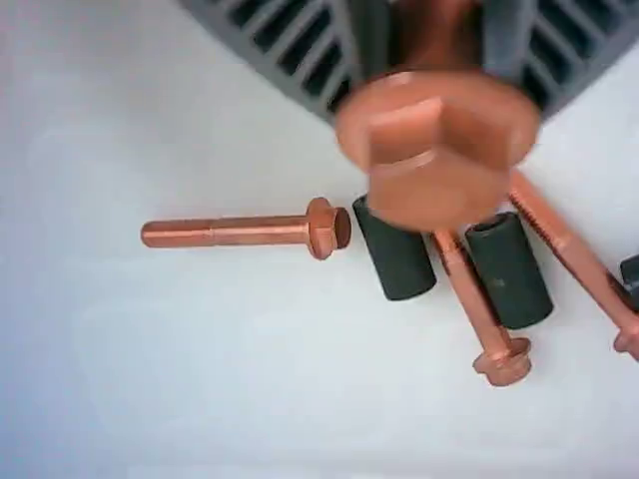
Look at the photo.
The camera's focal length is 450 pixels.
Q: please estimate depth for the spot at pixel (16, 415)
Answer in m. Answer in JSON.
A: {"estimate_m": 0.260}
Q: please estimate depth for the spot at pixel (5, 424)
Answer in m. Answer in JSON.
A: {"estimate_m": 0.260}
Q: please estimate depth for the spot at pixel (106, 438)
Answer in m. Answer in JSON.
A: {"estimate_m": 0.258}
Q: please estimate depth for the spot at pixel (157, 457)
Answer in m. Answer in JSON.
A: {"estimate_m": 0.255}
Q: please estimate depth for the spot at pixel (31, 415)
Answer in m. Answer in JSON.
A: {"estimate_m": 0.259}
